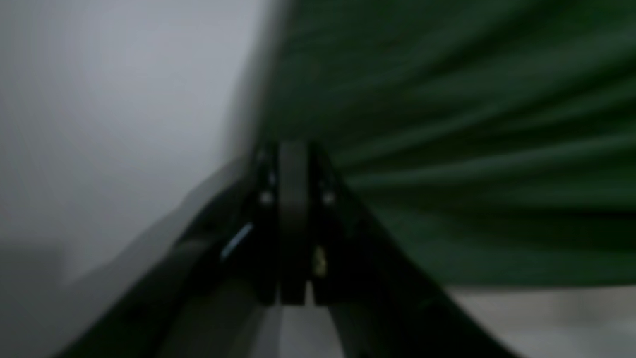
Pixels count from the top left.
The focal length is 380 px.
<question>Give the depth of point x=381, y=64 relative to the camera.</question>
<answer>13.6 centimeters</answer>
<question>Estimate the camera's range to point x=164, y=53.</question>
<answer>12.7 centimeters</answer>
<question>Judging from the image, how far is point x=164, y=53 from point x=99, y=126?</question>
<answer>3.3 centimeters</answer>
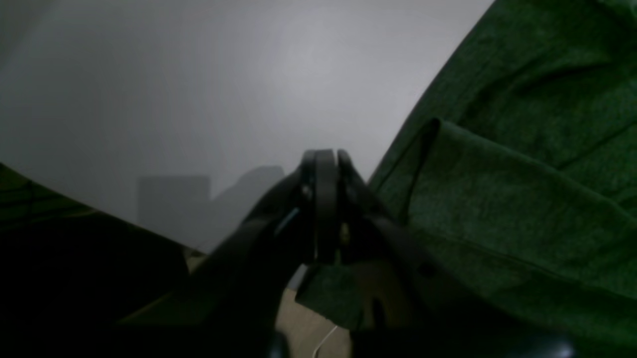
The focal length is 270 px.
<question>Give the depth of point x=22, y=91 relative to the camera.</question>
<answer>19.1 centimeters</answer>
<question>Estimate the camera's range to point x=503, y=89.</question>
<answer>16.6 centimeters</answer>
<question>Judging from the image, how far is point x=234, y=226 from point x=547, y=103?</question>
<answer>21.7 centimeters</answer>
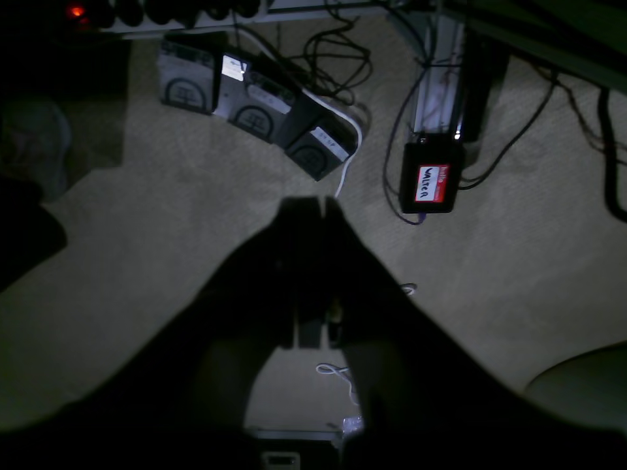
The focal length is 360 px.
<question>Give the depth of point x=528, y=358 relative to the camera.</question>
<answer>111.0 centimeters</answer>
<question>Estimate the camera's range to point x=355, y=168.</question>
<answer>77.2 centimeters</answer>
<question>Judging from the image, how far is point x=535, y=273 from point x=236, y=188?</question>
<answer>78.1 centimeters</answer>
